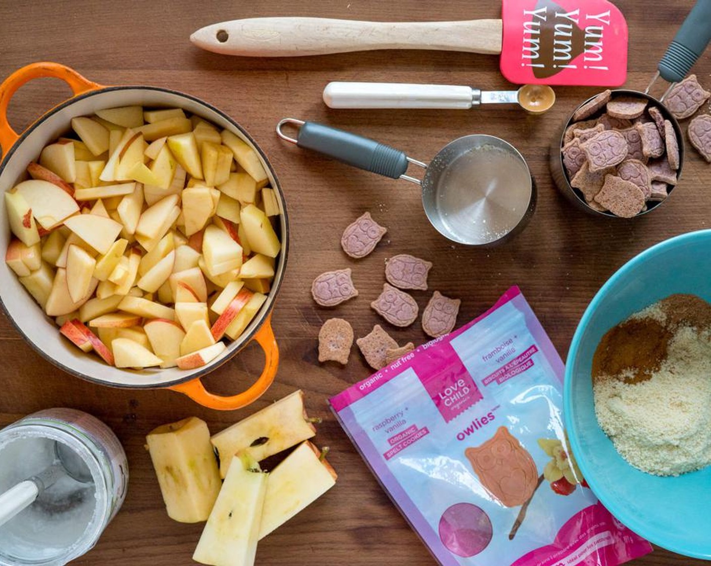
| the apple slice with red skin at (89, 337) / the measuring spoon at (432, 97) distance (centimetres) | 28.0 |
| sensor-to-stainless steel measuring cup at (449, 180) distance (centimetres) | 68.5 |
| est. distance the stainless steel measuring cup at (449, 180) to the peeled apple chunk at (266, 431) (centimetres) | 21.5 |
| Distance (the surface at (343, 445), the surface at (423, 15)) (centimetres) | 30.6 |
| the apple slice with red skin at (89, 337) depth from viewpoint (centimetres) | 64.1 |
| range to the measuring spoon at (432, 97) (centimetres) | 67.2 |
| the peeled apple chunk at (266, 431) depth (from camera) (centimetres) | 68.0 |
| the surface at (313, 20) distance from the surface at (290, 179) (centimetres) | 10.9 |
